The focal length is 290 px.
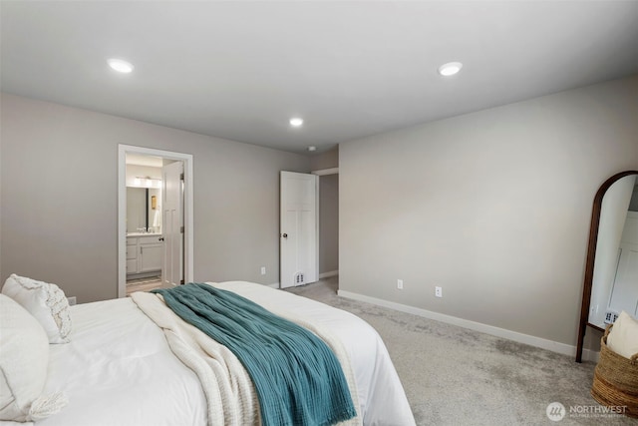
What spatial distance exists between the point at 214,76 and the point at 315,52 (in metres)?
0.89

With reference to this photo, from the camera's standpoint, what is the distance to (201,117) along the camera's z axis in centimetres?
336

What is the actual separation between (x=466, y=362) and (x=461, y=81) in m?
2.38

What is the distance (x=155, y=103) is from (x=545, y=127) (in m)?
3.79

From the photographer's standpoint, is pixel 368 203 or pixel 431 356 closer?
pixel 431 356

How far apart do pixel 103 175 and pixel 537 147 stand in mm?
4502

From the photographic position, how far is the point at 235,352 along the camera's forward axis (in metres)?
1.29

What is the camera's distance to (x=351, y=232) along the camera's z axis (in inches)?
175

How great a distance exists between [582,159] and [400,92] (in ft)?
5.61

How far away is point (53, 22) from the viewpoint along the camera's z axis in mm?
1713

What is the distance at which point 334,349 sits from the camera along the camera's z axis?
143cm

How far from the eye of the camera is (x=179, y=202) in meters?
4.05

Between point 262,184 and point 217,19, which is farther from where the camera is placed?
point 262,184

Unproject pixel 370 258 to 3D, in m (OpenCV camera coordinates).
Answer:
(0.73, 0.65, 4.20)

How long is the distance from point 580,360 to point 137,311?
351 cm

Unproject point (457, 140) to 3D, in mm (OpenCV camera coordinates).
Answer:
(1572, -829, 3350)

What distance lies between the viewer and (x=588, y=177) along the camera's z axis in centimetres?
257

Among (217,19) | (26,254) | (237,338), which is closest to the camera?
(237,338)

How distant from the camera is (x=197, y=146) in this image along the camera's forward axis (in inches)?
159

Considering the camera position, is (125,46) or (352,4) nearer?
(352,4)

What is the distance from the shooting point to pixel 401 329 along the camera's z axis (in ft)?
10.6

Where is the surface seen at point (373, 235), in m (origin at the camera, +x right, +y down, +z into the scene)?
(0.77, 0.32, 4.15)

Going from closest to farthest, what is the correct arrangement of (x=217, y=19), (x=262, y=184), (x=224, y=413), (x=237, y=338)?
1. (x=224, y=413)
2. (x=237, y=338)
3. (x=217, y=19)
4. (x=262, y=184)
